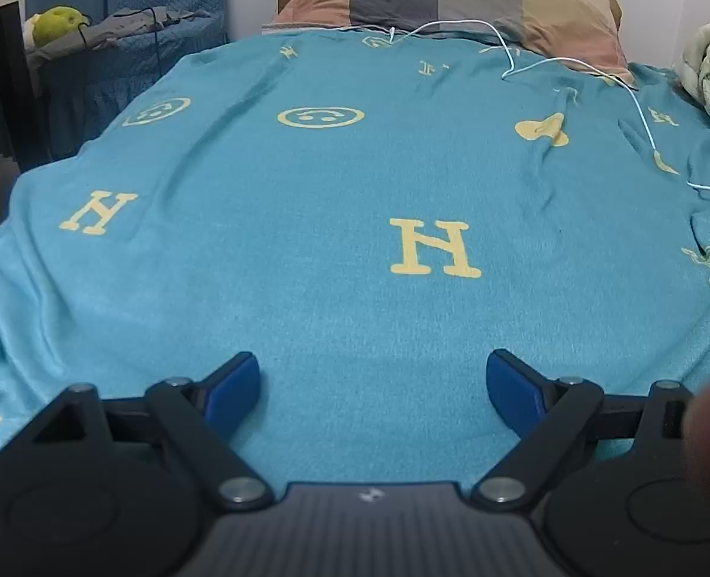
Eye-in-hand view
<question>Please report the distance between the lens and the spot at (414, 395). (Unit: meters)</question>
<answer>0.155 m</answer>
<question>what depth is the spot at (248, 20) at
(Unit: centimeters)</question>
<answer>104.7 cm</answer>
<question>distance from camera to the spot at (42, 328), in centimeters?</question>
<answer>16.1 cm</answer>
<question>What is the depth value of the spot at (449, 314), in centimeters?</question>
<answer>18.5 cm</answer>
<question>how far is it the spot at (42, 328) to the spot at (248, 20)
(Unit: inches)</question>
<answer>46.5 in</answer>
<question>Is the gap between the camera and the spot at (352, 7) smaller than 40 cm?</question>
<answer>no</answer>
